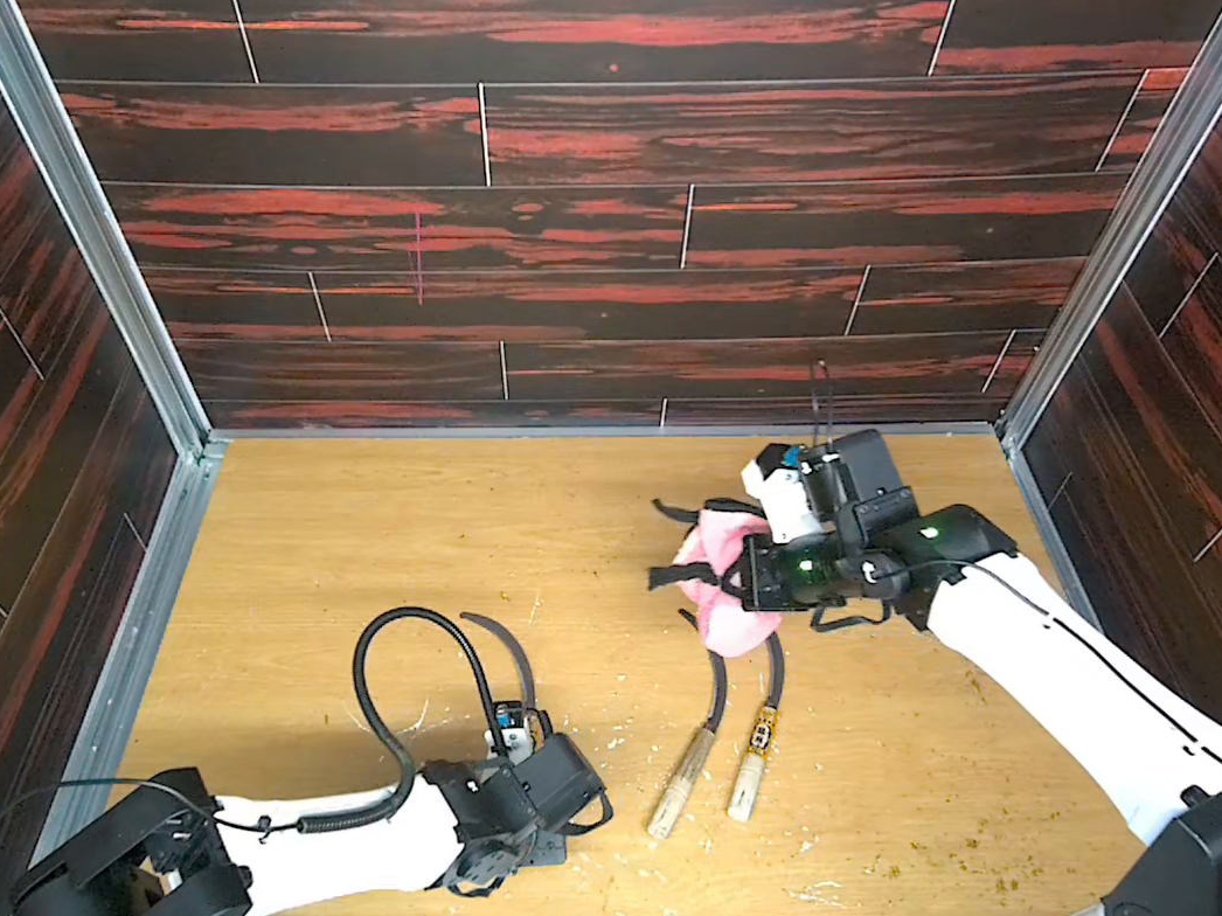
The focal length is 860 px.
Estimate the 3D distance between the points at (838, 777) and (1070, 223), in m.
0.70
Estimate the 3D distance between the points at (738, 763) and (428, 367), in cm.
64.5
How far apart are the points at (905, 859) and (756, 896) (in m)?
0.16
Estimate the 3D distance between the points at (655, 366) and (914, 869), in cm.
67.5
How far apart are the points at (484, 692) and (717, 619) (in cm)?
23.0
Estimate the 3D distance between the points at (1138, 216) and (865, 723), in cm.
65.0
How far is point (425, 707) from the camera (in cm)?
96.2
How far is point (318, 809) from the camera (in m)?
0.53
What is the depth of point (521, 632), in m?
1.02
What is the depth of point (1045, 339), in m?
1.13
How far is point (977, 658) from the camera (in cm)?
55.0
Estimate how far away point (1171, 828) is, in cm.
42.4
